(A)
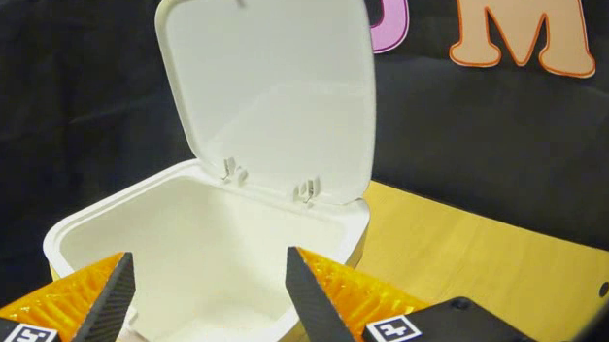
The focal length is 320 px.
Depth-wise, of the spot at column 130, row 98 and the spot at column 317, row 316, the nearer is the spot at column 317, row 316.
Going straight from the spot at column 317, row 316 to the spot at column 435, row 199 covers 71.3cm.
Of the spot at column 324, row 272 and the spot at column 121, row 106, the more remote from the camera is the spot at column 121, row 106.
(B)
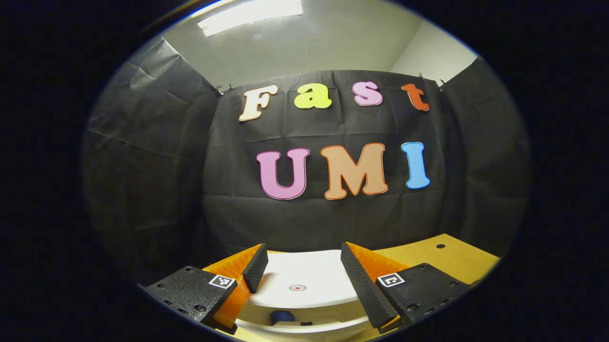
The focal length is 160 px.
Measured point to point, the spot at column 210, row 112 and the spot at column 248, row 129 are 39.5cm apart.
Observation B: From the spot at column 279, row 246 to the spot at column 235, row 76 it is 253.5cm.
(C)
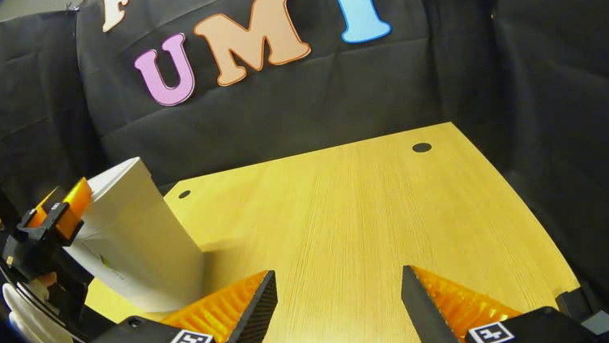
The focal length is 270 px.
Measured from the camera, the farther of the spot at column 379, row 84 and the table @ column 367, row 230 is the spot at column 379, row 84.
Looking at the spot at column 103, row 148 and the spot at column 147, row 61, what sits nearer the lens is the spot at column 147, row 61.
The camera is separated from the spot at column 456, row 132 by 67.7cm.
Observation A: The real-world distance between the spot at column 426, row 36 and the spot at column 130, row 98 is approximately 89.3cm.
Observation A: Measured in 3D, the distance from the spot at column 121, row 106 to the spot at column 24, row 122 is 33.0cm.
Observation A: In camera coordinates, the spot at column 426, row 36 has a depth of 63.4cm.
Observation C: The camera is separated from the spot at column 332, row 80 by 79.1cm.
